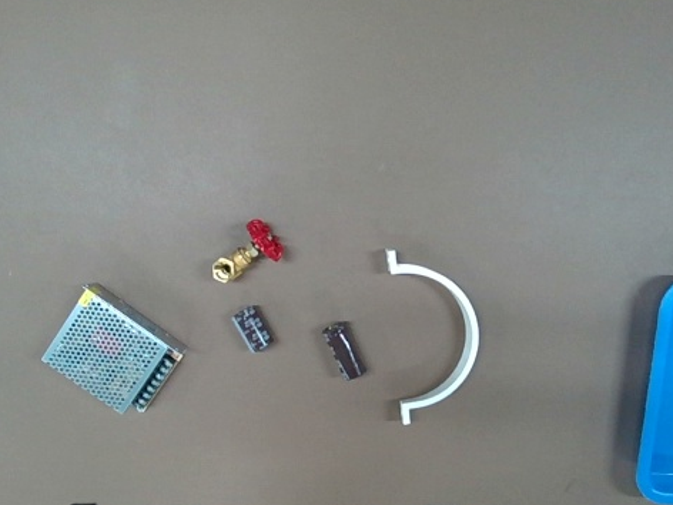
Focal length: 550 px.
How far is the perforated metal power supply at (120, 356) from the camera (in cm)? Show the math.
True size ≈ 12.5 cm
Edges: (67, 320), (162, 384)
Apparent size = √((162 - 67)² + (384 - 320)²) = 115 px
Depth = focal length × true size / apparent size = 550 × 12.5 / 115 = 59.8 cm
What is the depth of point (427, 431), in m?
0.66
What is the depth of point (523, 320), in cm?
62.8
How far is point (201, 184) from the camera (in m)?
0.61
